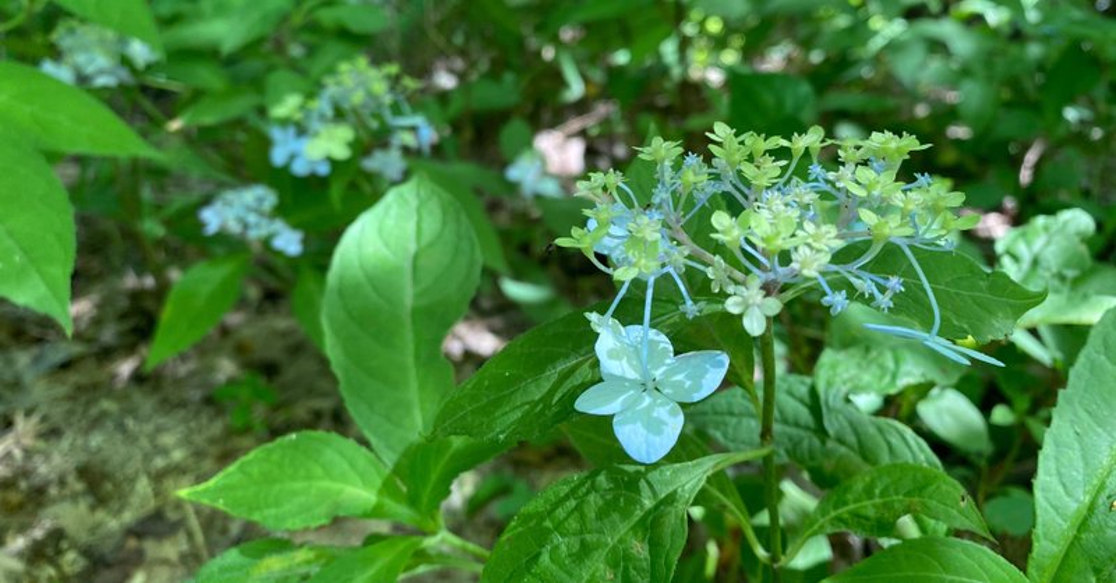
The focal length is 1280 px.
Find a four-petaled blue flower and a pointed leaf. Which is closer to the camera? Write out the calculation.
Four-petaled blue flower: at (647, 387), depth ≈ 24.4 cm
Pointed leaf: at (398, 310), depth ≈ 34.1 cm
Compare the depths: 24.4 < 34.1
Closer to the camera: four-petaled blue flower
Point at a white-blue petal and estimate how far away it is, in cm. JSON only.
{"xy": [649, 427], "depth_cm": 24.1}
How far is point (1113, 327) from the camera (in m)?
0.278
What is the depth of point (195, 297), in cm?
48.1
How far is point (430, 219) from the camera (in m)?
0.349
